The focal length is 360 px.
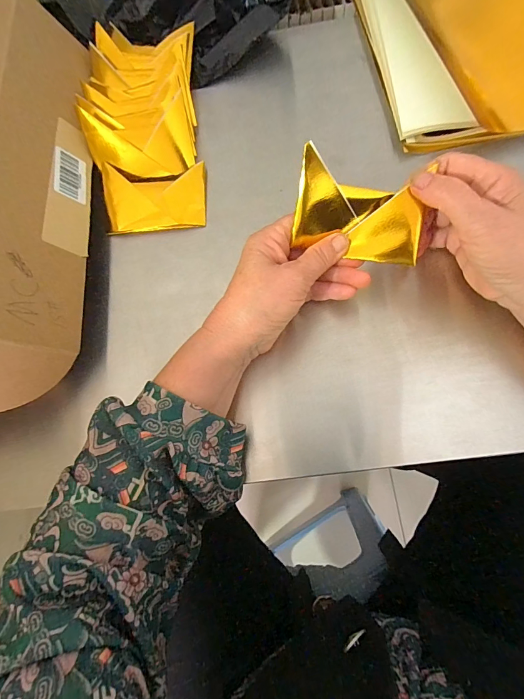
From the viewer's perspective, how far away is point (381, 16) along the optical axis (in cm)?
37.2

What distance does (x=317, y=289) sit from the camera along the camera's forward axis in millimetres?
303

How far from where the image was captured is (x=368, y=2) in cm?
38.6

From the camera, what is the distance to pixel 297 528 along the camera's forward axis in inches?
37.27

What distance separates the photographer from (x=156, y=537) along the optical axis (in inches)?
9.34

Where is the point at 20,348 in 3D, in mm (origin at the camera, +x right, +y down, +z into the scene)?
(-182, -1, 268)

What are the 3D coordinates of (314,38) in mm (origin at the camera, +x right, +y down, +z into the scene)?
(61, -364, 417)

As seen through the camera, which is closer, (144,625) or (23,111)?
(144,625)

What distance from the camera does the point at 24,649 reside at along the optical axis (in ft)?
0.607

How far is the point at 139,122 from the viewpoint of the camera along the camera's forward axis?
36.5 cm

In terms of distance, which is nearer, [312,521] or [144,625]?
[144,625]

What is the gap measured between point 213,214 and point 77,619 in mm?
332

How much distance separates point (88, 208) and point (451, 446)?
385mm

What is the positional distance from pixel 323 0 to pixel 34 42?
33.8 cm

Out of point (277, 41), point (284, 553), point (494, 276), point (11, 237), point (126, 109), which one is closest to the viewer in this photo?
point (494, 276)

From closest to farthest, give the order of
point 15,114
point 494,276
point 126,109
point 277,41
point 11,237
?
point 494,276 < point 11,237 < point 15,114 < point 126,109 < point 277,41

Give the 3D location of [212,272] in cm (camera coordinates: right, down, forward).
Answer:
(-4.7, -7.4, 34.2)

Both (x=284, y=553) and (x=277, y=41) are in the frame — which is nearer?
(x=277, y=41)

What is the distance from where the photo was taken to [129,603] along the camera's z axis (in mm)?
216

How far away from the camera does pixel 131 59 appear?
0.393m

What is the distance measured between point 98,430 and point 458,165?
0.316 m

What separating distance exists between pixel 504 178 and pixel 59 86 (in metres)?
0.403

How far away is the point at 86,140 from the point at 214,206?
141mm
